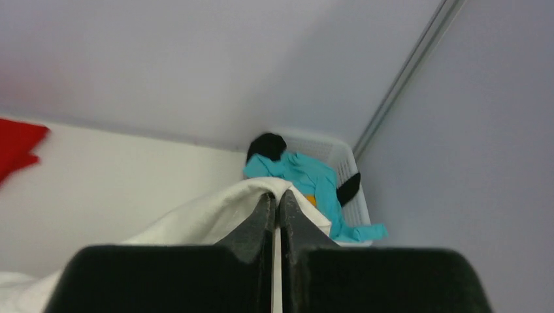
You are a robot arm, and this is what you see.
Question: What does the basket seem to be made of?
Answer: White plastic

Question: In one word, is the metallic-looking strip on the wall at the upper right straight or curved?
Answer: Straight

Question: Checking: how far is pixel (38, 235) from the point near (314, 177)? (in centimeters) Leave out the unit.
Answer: 62.5

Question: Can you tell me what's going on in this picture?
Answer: A dark gripper is over a pale surface with white cloth at its tips, near a white basket holding teal and black fabric, with something red at the left edge.

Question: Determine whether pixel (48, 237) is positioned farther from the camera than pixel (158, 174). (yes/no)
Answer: No

